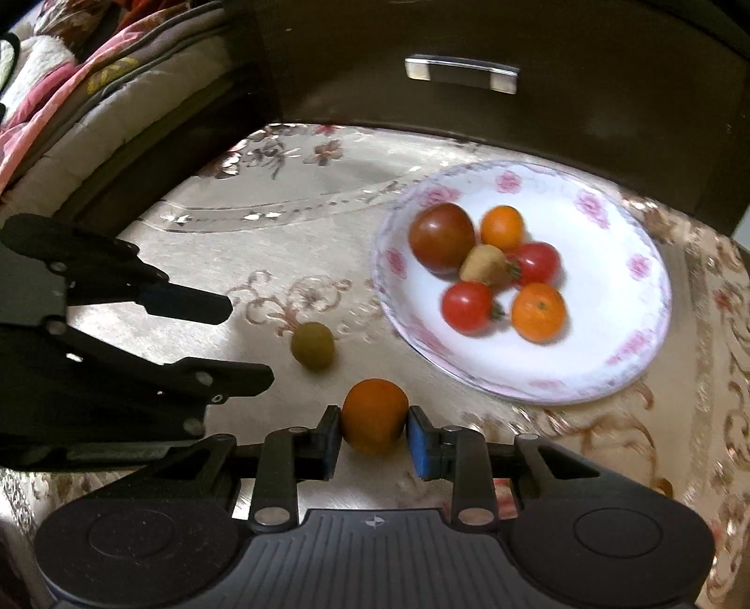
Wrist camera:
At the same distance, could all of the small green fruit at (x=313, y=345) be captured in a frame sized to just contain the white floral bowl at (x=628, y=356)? yes
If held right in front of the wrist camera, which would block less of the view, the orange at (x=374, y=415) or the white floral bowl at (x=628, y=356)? the orange
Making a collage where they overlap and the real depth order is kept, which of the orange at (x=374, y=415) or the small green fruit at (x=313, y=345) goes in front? the orange
